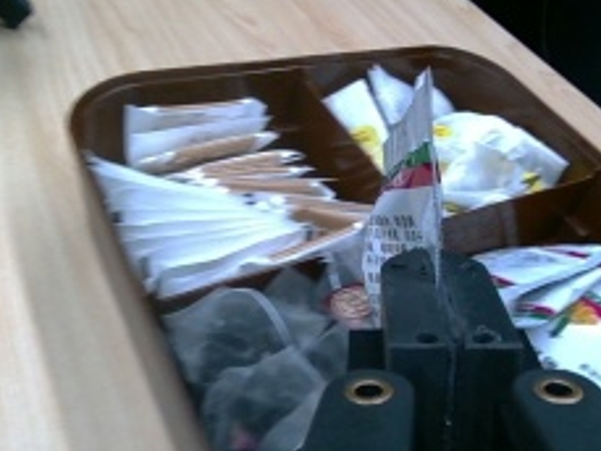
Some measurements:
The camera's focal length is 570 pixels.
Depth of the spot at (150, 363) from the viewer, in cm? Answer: 25.0 centimetres.
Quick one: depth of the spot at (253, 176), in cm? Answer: 27.6 centimetres.
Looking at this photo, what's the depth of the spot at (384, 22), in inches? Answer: 20.3 inches.
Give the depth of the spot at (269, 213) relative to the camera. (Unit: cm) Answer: 24.5 centimetres.
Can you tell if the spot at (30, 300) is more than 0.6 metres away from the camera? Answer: Nope.
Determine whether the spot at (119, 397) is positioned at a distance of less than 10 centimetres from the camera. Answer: Nope.
